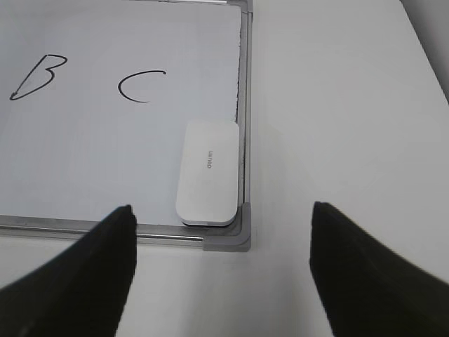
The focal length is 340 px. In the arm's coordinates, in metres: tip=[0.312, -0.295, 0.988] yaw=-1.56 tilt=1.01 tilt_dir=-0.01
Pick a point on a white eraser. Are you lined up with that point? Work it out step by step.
White eraser: pixel (208, 186)
Spot straight below the gripper: (209, 321)
Gap right in the picture: about -0.004 m
Gap up in the picture: about 0.118 m
Picture right, in the arm's axes = (cos(yaw), sin(yaw)) = (cos(-1.56), sin(-1.56)) = (0.011, -1.000)
Picture up, in the arm's axes = (-sin(yaw), cos(yaw)) = (1.000, 0.011)
Move = gap right * picture right + gap up * picture up = -0.004 * (0.011, -1.000) + 0.118 * (1.000, 0.011) = (0.118, 0.005) m
New position = tip + move = (0.312, -0.295) + (0.118, 0.005) = (0.430, -0.290) m
Length of the move = sqrt(0.118^2 + 0.005^2) = 0.118 m
Lined up (within 0.02 m)? 0.118 >= 0.02, so no
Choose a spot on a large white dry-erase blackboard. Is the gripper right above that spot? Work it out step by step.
Large white dry-erase blackboard: pixel (106, 78)
Spot straight below the gripper: (209, 321)
Gap right in the picture: about -0.145 m
Gap up in the picture: about 0.310 m
Picture right, in the arm's axes = (cos(yaw), sin(yaw)) = (cos(-1.56), sin(-1.56)) = (0.011, -1.000)
Picture up, in the arm's axes = (-sin(yaw), cos(yaw)) = (1.000, 0.011)
Move = gap right * picture right + gap up * picture up = -0.145 * (0.011, -1.000) + 0.310 * (1.000, 0.011) = (0.308, 0.148) m
New position = tip + move = (0.312, -0.295) + (0.308, 0.148) = (0.620, -0.147) m
Length of the move = sqrt(0.308^2 + 0.148^2) = 0.342 m
Lined up (within 0.02 m)? 0.342 >= 0.02, so no
